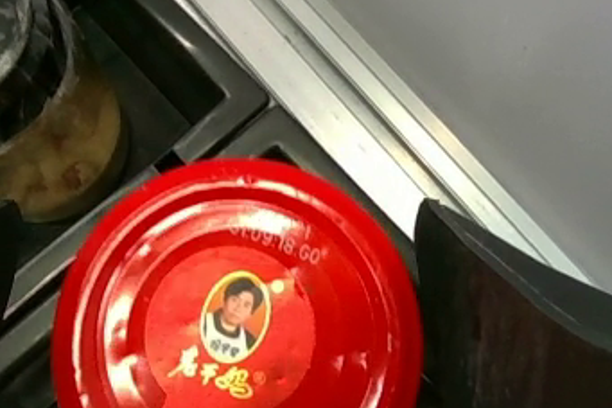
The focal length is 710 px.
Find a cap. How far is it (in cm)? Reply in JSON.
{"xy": [237, 338], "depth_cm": 12.2}
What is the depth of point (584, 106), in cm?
23.5
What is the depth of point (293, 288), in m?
0.12
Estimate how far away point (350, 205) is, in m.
0.13
